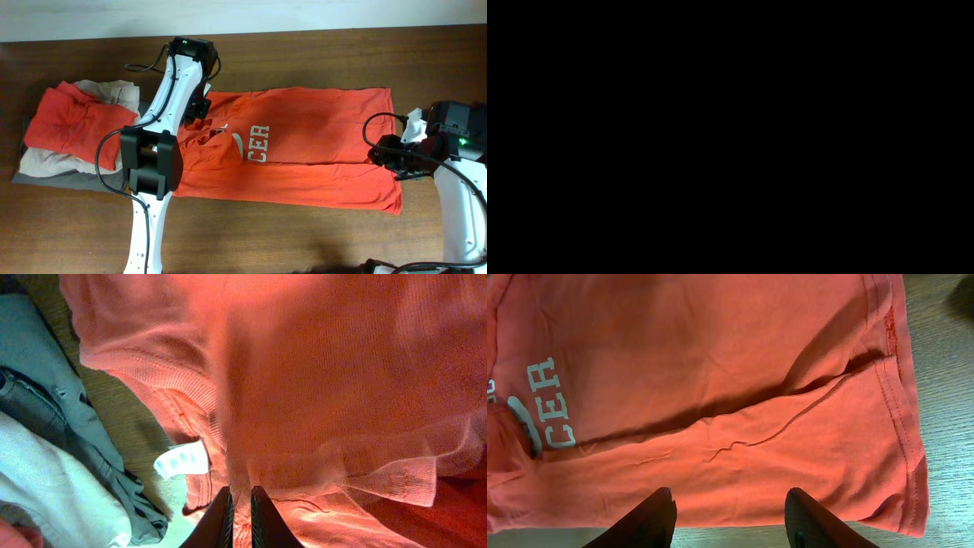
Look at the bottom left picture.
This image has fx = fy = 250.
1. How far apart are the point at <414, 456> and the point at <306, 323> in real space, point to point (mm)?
~76 millimetres
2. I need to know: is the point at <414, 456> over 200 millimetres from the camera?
nope
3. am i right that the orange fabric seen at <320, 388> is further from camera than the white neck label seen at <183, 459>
nope
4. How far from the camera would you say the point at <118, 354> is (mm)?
~122 millimetres
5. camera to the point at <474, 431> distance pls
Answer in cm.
~10.8 centimetres
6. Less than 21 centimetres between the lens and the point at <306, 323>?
yep
